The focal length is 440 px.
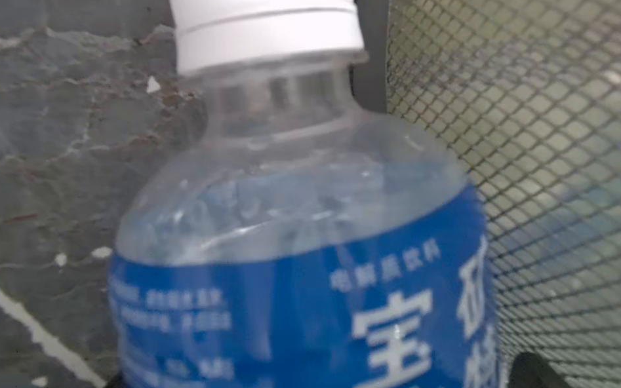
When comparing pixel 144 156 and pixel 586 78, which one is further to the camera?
pixel 144 156

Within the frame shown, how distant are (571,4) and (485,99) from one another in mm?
22

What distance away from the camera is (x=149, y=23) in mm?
95

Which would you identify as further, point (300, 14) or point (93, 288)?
point (93, 288)

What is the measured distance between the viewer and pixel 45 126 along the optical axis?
90 mm

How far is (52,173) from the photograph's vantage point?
0.300ft

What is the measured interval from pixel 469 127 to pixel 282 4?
0.154 feet

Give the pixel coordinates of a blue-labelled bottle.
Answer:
[306, 342]

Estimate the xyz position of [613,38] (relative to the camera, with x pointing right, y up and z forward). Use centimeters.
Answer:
(4.7, 2.3, 6.4)

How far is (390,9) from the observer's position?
10.8 centimetres

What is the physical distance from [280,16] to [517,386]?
84mm

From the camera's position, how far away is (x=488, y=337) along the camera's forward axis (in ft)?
0.219

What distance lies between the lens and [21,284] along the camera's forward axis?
9.2cm

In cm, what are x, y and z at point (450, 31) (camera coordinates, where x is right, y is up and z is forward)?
(3.1, 3.3, 9.1)

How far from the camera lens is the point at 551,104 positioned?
75 millimetres

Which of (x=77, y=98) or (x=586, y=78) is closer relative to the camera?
(x=586, y=78)

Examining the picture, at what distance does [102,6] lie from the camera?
91 mm
